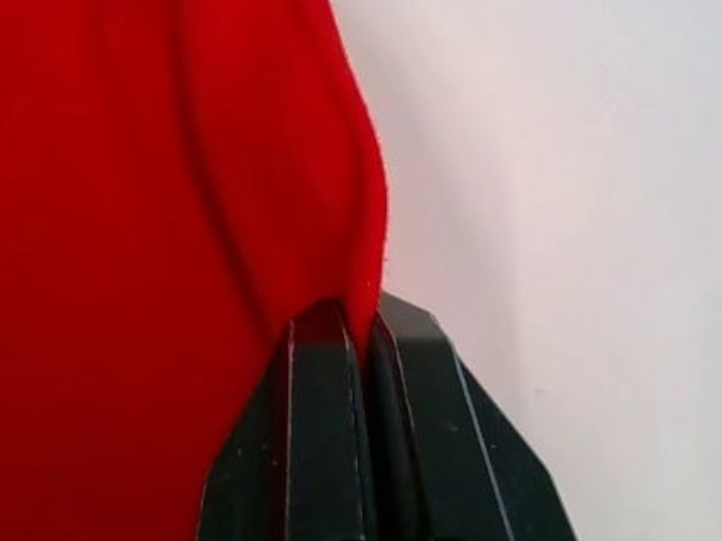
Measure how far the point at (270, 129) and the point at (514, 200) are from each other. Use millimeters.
69

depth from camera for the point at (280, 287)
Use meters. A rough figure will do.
0.11

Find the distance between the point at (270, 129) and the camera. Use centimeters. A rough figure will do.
12

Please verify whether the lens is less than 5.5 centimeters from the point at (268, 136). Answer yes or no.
No

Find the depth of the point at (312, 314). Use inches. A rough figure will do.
3

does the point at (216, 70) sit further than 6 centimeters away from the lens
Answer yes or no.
Yes

